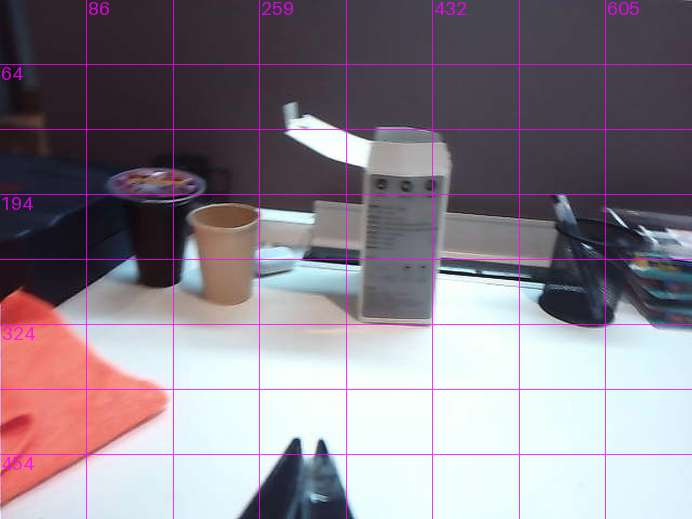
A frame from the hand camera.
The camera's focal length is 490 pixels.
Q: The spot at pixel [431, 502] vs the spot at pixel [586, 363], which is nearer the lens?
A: The spot at pixel [431, 502].
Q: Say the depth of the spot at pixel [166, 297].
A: Roughly 0.538 metres.
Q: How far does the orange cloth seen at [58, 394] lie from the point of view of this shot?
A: Roughly 0.377 metres.
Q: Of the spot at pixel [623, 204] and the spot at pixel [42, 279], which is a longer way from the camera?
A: The spot at pixel [623, 204].
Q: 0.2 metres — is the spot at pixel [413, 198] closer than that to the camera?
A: No.
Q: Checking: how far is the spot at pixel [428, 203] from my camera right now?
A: Roughly 0.456 metres.
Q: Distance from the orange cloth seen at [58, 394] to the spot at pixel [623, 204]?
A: Roughly 0.719 metres.
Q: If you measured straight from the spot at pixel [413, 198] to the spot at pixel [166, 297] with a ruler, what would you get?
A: Roughly 0.291 metres.
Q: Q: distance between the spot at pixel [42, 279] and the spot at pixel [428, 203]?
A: Roughly 0.381 metres.
